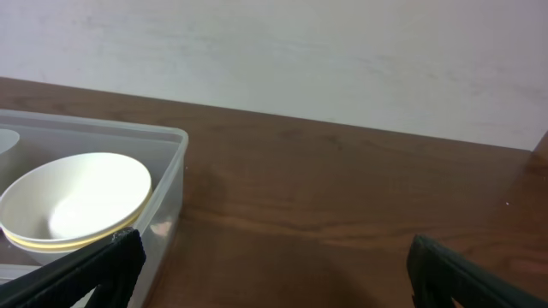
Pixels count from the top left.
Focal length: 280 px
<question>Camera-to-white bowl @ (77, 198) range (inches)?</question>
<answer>10.7 inches</answer>
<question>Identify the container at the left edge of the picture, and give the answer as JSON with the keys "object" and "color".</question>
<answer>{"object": "plastic bin", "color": "grey"}</answer>
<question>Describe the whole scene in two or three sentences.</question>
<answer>A dark brown wooden surface stretches across the view, with a plain whitish wall behind it. On the left is a grey plastic bin with white bowl-like items inside. Two black gripper fingers reach in from the bottom of the picture.</answer>
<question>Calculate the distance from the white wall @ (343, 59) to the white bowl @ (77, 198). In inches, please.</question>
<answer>19.3 inches</answer>
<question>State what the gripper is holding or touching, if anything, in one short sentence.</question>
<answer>The gripper does not appear to be holding anything.</answer>
